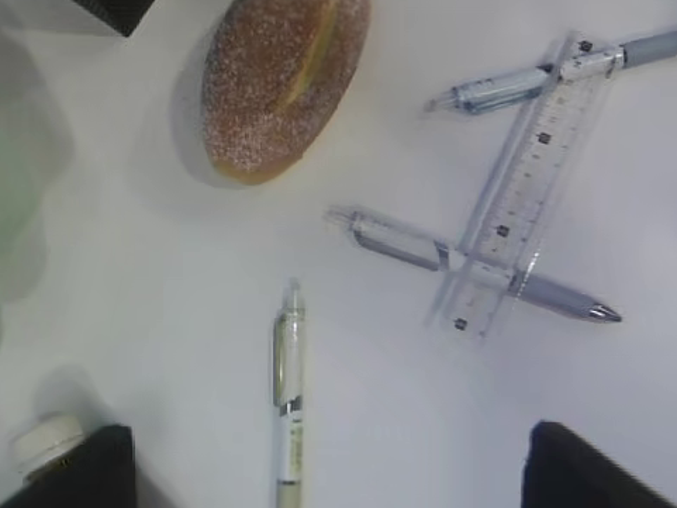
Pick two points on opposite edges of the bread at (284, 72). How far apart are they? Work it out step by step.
Actual size ≈ 6.0 cm
Endpoints: (212, 46), (342, 93)
Size in the image = sqrt((342 - 212)^2 + (93 - 46)^2) = 138 px
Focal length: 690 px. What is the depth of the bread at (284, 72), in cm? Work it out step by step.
Depth = focal length * actual size / size in the image = 690 * 6.0 / 138 = 30.0 cm
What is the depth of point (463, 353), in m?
0.343
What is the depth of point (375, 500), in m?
0.341
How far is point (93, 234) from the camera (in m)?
0.360
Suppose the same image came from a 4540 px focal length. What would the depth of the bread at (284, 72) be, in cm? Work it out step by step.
Depth = focal length * actual size / size in the image = 4540 * 6.0 / 138 = 197.4 cm
